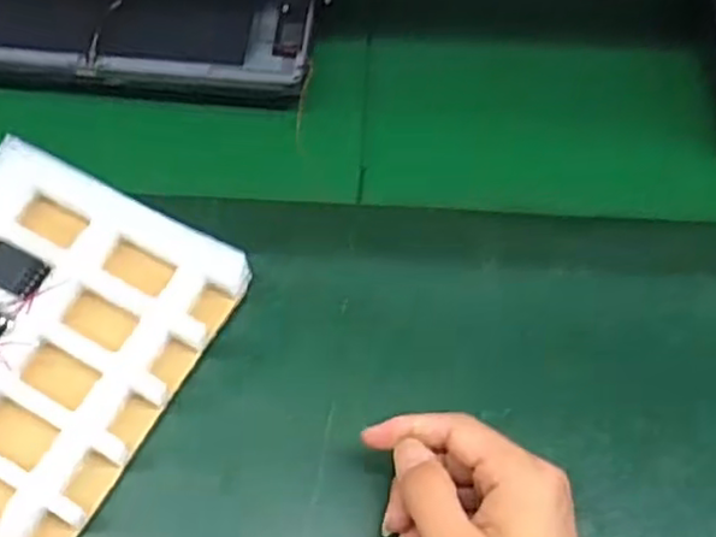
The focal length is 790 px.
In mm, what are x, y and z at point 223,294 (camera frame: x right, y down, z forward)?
(-71, 15, 410)

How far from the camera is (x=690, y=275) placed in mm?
445

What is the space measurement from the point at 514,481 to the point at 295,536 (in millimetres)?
112

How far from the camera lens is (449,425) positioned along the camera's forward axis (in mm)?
327

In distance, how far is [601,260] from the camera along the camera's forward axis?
1.463 ft

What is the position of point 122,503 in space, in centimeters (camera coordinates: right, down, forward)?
(-11.4, 11.4, 36.1)

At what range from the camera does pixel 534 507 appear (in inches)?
11.76

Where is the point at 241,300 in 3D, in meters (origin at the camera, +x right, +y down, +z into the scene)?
(-0.062, 0.018, 0.414)

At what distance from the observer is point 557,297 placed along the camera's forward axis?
430mm

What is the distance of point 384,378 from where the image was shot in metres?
0.398

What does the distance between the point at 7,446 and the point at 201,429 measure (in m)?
0.098

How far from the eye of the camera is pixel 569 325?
0.422 metres

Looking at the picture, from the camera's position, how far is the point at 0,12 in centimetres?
49.7

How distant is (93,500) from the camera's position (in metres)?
0.353
